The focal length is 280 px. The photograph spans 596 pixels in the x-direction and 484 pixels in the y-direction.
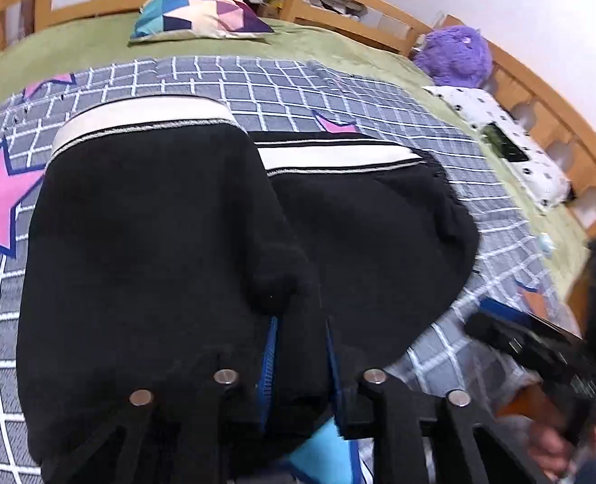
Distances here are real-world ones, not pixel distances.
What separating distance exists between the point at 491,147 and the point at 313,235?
876 millimetres

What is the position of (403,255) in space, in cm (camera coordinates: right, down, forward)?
(9.8, 1.2, 24.7)

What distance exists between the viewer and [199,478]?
1.45 inches

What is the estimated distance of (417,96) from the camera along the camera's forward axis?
0.752 metres

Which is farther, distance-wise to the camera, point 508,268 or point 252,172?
point 508,268

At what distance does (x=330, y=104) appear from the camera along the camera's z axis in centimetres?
43.2

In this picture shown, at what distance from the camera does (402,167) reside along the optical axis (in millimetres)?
305

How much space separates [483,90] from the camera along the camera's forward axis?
37.74 inches

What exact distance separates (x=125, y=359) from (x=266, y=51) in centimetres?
69.7

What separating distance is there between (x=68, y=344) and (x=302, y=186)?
0.224 m

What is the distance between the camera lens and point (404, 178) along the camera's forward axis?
295mm

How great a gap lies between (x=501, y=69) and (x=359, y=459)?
5.006 feet

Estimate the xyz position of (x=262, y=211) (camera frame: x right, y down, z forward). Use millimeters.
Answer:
(-23, -20, 177)

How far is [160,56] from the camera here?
0.428m

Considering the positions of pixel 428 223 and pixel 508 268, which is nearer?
pixel 428 223

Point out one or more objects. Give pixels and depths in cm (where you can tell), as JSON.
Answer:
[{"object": "green bed", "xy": [305, 42], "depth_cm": 71.9}, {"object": "spotted white cloth", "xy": [545, 181]}, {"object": "purple plush", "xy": [454, 56], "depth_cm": 91.8}, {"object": "patterned pillow", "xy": [200, 15]}]

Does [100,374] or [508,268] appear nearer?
[100,374]

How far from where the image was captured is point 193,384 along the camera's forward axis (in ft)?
0.226
